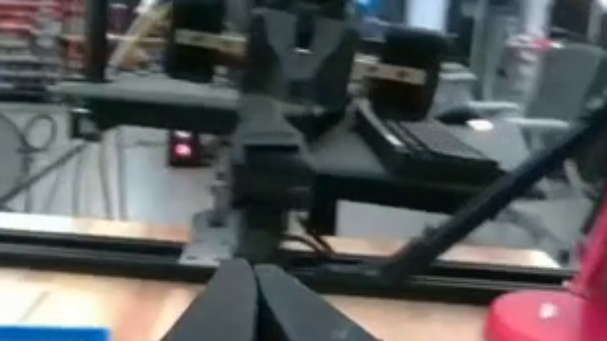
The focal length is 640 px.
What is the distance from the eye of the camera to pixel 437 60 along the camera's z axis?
50.5 centimetres

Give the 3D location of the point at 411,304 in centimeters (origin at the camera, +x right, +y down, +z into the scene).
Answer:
(10.9, 14.0, 69.6)

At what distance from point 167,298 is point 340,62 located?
0.33 m

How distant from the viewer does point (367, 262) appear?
0.72 m

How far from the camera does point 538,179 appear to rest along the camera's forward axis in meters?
0.67

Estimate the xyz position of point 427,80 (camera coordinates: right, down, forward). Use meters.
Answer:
(0.088, -0.066, 0.495)

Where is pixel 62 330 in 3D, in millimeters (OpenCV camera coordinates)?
(-181, 121, 460)

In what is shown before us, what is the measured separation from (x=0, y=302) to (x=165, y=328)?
6.76 inches

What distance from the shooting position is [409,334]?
632 mm

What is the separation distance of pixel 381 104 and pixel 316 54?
6.6 cm

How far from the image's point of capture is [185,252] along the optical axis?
2.329 ft

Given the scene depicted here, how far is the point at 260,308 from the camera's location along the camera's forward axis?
89 millimetres

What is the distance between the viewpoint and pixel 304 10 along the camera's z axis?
1.601 ft

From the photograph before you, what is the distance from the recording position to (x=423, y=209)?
0.93 m

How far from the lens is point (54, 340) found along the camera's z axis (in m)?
0.46
